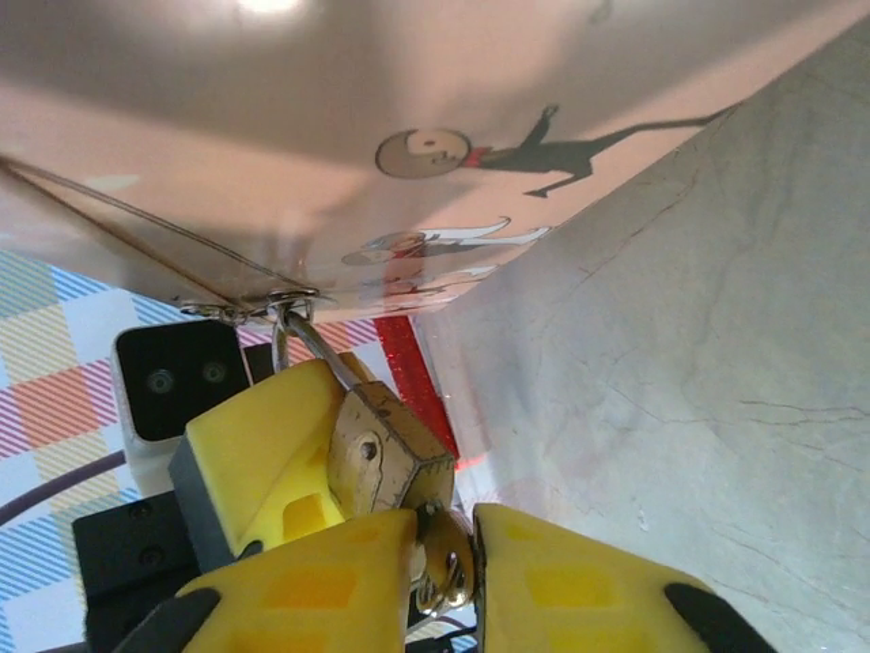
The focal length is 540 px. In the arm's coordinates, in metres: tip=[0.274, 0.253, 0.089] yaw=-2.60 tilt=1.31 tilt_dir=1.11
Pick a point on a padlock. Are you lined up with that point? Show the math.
Padlock: pixel (388, 464)
Going straight down, the gripper lands at: (806, 402)
Offset right in the image ≈ -0.014 m
Offset up in the image ≈ -0.001 m
Image right, in the arm's axes = (cos(yaw), sin(yaw)) = (cos(-2.60), sin(-2.60)) = (-0.857, -0.516)
Image up, in the arm's axes = (-sin(yaw), cos(yaw)) = (0.516, -0.857)
Move = offset right × image right + offset up × image up = -0.014 × (-0.857, -0.516) + (-0.001) × (0.516, -0.857) = (0.011, 0.008) m
Target = tip + move = (0.274, 0.253) + (0.011, 0.008) = (0.285, 0.261) m
Distance to move = √(0.011² + 0.008²) = 0.014 m
Lined up (within 0.02 m)? 0.014 < 0.02, so yes
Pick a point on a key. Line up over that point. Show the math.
Key: pixel (442, 558)
Going straight down, the gripper lands at: (806, 402)
Offset right in the image ≈ 0.004 m
Offset up in the image ≈ 0.000 m
Image right, in the arm's axes = (cos(yaw), sin(yaw)) = (cos(-2.60), sin(-2.60)) = (-0.857, -0.516)
Image up, in the arm's axes = (-sin(yaw), cos(yaw)) = (0.516, -0.857)
Move = offset right × image right + offset up × image up = 0.004 × (-0.857, -0.516) + 0.000 × (0.516, -0.857) = (-0.003, -0.002) m
Target = tip + move = (0.274, 0.253) + (-0.003, -0.002) = (0.271, 0.251) m
Distance to move = √((-0.003)² + (-0.002)²) = 0.004 m
Already lined up (within 0.02 m)? 0.004 < 0.02, so yes
